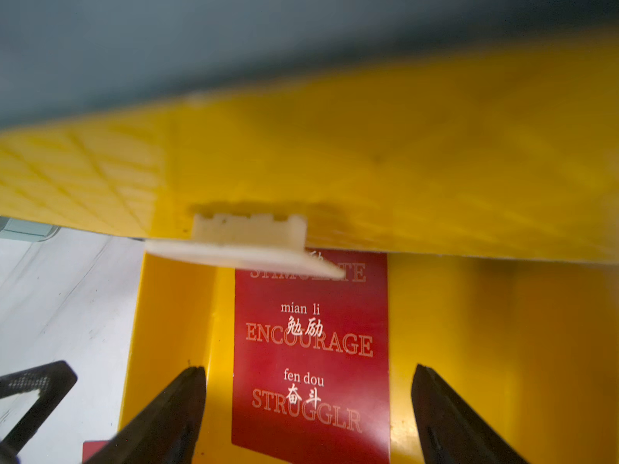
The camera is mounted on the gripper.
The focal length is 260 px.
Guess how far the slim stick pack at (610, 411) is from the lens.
This photo doesn't show any slim stick pack.
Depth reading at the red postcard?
154 mm
